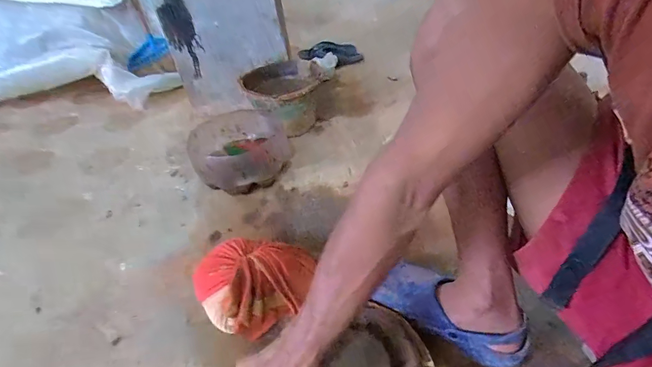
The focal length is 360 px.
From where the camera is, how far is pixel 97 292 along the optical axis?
0.704 meters

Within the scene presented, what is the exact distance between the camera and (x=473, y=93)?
0.280m

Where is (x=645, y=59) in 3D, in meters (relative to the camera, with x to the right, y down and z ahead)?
(0.159, -0.061, 0.177)

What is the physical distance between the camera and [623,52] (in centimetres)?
18.2

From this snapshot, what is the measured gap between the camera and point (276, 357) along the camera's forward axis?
441mm

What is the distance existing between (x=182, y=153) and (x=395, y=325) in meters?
0.847

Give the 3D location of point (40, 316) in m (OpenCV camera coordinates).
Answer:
(-0.533, 0.249, 0.681)

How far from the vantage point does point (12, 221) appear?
88.1 centimetres

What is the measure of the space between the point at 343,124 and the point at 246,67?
0.502 meters

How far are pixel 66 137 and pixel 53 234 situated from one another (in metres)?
0.403

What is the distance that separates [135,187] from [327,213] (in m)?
0.525

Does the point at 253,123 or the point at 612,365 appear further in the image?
the point at 253,123

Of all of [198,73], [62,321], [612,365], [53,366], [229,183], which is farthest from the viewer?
[198,73]

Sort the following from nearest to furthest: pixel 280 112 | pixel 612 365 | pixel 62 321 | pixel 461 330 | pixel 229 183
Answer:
pixel 612 365 → pixel 461 330 → pixel 62 321 → pixel 229 183 → pixel 280 112

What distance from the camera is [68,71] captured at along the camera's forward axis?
1.496 meters

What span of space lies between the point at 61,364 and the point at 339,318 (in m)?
0.520

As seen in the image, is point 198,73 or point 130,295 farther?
point 198,73

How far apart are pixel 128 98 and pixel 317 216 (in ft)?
3.077

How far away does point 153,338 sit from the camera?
2.067 ft

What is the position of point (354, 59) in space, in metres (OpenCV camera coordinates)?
(0.119, -0.508, 1.488)

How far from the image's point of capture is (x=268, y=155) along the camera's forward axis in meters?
0.897

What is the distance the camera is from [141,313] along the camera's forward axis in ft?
2.218

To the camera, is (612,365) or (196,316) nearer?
(612,365)
